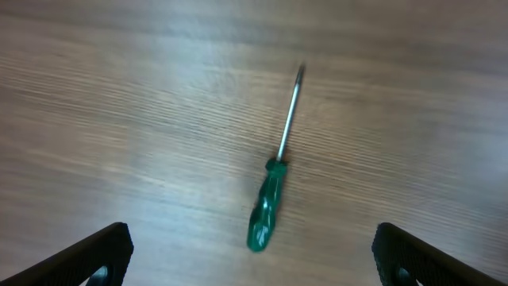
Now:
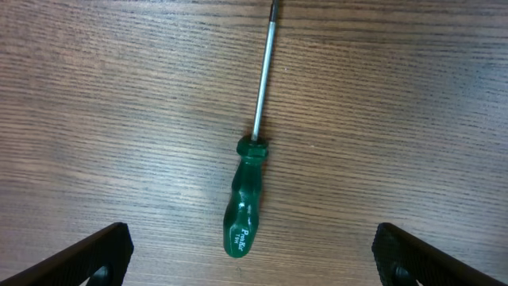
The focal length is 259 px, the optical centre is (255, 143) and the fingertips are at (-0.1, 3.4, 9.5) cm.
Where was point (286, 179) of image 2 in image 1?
[297, 194]
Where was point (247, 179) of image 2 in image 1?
[271, 188]
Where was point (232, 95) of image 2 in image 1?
[265, 129]
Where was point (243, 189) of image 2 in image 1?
[267, 195]
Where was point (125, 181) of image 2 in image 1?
[178, 186]
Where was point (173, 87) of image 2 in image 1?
[225, 120]
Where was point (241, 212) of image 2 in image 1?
[264, 212]
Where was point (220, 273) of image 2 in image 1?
[238, 269]
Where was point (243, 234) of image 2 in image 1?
[263, 231]
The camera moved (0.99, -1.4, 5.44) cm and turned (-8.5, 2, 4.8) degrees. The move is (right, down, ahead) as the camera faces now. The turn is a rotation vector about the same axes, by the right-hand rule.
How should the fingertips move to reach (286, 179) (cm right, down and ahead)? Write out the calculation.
Same point in image 1: (297, 194)
Lens distortion: small
Corrected for the turn = (297, 194) rotated by (8.5, -2, -4.8) degrees = (290, 152)
Disparity in y = 152 - 179 = -27 px
Pixels from centre = 152 - 143 = 9 px
Depth = (focal length * move down - pixels from centre * move ahead) / disparity = (259 * (-1.4) - 9 * 5.44) / (-27) = (-362.6 - 48.96) / (-27) = -411.56 / (-27) = 15.2 cm
Right of the camera = (x - centre x) * depth / focal length = (286 - 255) * 15.2 / 259 = 1.8 cm
Down from the camera = (y - centre y) * depth / focal length = (179 - 143) * 15.2 / 259 = 2.1 cm
From the fingertips = (right, down, depth) - fingertips = (1.8, 2.1, 15.2) - (-0.1, 3.4, 9.5) = (1.9, -1.3, 5.7) cm
Would closing now pinch that exact spot? no
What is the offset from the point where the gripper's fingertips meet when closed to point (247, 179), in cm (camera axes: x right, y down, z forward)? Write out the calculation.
Same point in image 1: (271, 188)
Lens distortion: small
Corrected for the turn = (271, 188) rotated by (8.5, -2, -4.8) degrees = (264, 148)
Disparity in y = 148 - 179 = -31 px
Pixels from centre = 148 - 143 = 5 px
Depth = (focal length * move down - pixels from centre * move ahead) / disparity = (259 * (-1.4) - 5 * 5.44) / (-31) = (-362.6 - 27.2) / (-31) = -389.8 / (-31) = 12.6 cm
Right of the camera = (x - centre x) * depth / focal length = (247 - 255) * 12.6 / 259 = -0.4 cm
Down from the camera = (y - centre y) * depth / focal length = (179 - 143) * 12.6 / 259 = 1.8 cm
From the fingertips = (right, down, depth) - fingertips = (-0.4, 1.8, 12.6) - (-0.1, 3.4, 9.5) = (-0.3, -1.6, 3.1) cm
Would closing now pinch that exact spot? no
